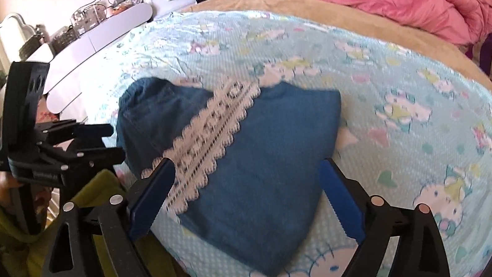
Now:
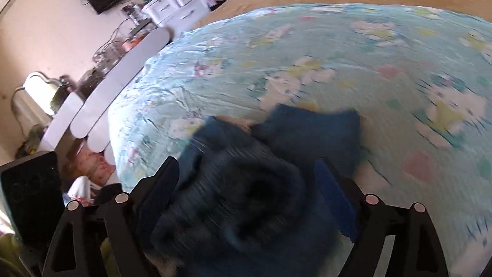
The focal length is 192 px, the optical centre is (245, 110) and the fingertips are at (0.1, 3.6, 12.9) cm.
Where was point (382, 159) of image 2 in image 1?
[354, 127]
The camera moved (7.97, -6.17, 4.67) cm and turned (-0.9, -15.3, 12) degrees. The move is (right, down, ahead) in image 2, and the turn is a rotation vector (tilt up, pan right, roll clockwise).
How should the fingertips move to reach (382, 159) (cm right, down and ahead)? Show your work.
Same point in image 1: (354, 127)
Lens distortion: too large to triangulate
Depth by eye ≈ 13.4 cm
Right of the camera ≈ 12.2 cm
Down from the camera ≈ 4.4 cm
Offset = (right, down, depth) - fingertips = (12.2, 4.4, 13.4) - (0.1, 3.6, 12.9) = (12.1, 0.8, 0.5) cm
Is that point where the fingertips would close? no
